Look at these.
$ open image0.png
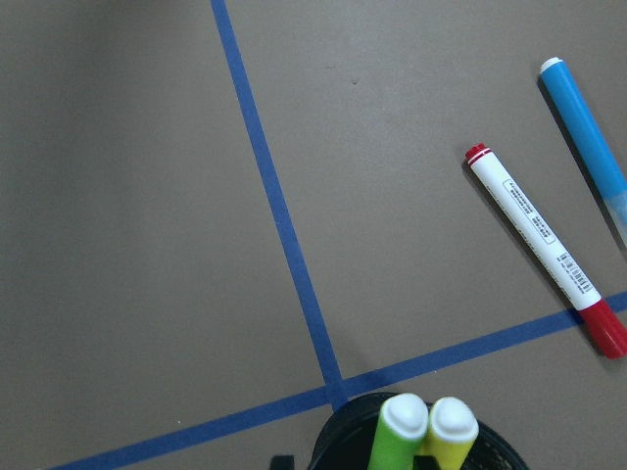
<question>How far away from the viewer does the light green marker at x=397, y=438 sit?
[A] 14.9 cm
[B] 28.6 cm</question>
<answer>A</answer>
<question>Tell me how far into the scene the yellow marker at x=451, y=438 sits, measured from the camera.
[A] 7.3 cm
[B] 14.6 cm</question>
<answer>B</answer>
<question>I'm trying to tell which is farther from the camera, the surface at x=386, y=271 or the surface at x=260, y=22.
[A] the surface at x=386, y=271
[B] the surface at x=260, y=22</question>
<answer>B</answer>
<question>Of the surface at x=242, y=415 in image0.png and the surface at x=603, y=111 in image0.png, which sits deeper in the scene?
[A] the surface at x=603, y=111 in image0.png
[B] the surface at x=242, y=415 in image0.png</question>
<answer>A</answer>
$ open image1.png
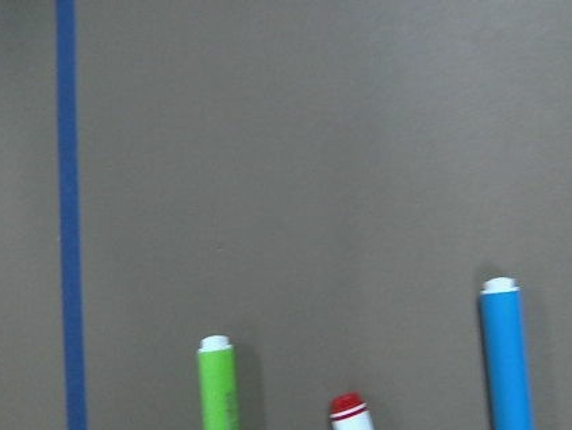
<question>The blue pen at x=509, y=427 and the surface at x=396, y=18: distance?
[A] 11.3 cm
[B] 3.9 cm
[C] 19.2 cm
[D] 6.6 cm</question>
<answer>C</answer>
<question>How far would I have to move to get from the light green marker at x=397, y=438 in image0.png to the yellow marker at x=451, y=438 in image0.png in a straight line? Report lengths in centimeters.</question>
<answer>1.7 cm</answer>
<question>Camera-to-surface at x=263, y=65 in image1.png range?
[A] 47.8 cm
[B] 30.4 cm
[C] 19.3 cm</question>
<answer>B</answer>
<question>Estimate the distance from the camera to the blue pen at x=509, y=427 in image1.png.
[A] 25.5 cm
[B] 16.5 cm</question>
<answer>A</answer>
